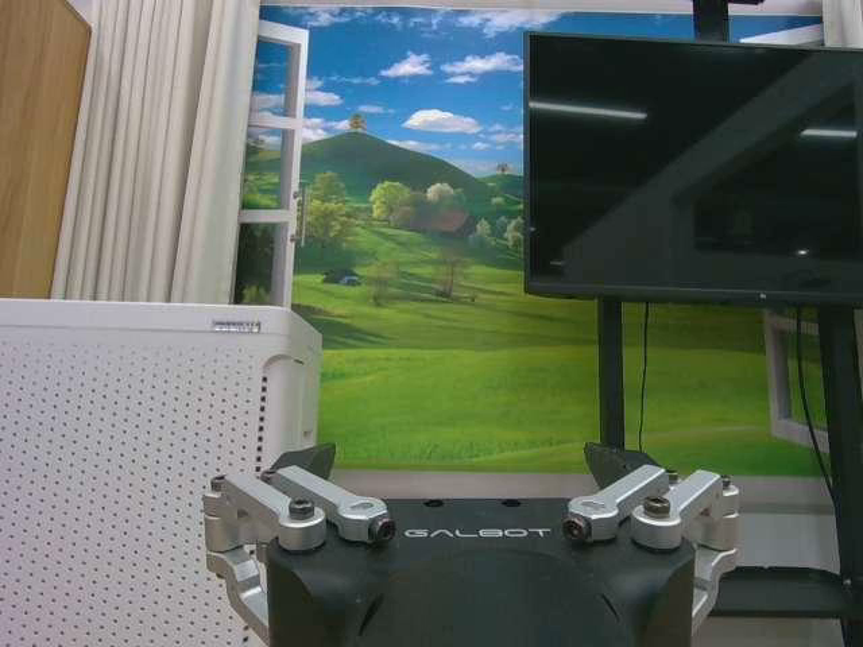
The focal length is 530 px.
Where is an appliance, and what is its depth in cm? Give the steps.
Location: (693, 169)
Endpoints: (690, 300), (698, 43)
Size in the image = sqrt((698 - 690)**2 + (300 - 43)**2) = 257 px
True size ~ 55.1 cm
Depth = focal length * true size / size in the image = 530 * 55.1 / 257 = 113.6 cm
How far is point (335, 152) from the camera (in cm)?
136.1
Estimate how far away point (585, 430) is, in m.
1.252
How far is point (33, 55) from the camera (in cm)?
107.1
